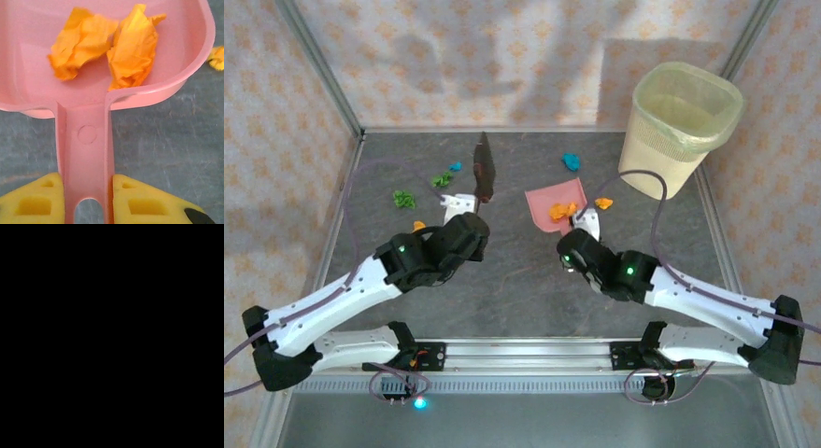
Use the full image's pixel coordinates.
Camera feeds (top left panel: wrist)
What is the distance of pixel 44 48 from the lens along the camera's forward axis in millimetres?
155

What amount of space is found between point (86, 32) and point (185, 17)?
64mm

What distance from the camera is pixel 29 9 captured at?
0.163 m

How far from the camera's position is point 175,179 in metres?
0.266

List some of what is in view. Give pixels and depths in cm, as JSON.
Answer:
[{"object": "pink dustpan", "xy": [24, 42], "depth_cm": 15.8}]

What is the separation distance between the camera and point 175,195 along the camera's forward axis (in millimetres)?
259

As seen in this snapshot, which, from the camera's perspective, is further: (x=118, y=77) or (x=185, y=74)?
(x=118, y=77)

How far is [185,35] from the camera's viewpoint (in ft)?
0.450

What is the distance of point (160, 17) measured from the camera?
140mm

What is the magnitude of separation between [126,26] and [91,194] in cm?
9.7

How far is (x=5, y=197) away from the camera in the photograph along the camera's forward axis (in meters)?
0.068

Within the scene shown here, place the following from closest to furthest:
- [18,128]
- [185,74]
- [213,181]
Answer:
[185,74], [213,181], [18,128]

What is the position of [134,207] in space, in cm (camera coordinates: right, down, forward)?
(0.8, 3.2, 7.3)

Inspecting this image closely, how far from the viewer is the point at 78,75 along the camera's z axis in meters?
0.148

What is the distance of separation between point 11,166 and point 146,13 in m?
0.246

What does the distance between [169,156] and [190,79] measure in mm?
120

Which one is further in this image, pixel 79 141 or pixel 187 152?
pixel 187 152

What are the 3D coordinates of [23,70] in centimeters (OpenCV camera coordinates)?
(-6.6, -3.1, 15.2)
